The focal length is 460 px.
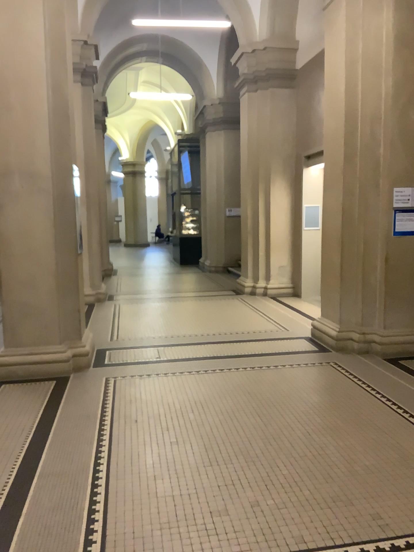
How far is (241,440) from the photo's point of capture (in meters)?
3.18

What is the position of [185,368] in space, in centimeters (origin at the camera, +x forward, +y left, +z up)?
(465, 21, -99)

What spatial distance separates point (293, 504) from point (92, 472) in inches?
46.9

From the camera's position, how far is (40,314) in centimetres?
457

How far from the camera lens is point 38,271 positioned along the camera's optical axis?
14.8ft

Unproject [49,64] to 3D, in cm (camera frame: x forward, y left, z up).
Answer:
(438, 148, 194)

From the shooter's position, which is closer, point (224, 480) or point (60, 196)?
point (224, 480)

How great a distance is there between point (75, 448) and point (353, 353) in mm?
3072

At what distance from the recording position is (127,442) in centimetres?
315

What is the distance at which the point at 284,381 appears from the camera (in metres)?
4.27

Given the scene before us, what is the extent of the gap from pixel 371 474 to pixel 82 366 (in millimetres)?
2988

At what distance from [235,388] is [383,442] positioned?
1.39 metres

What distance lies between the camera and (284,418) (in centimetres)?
351

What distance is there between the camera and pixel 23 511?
2.43 meters

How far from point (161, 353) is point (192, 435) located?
5.92ft

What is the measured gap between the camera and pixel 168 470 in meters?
2.80

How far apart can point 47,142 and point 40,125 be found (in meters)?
0.16

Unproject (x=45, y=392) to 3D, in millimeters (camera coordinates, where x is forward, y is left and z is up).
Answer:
(4102, 1426, -1087)

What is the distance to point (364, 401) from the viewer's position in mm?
3783
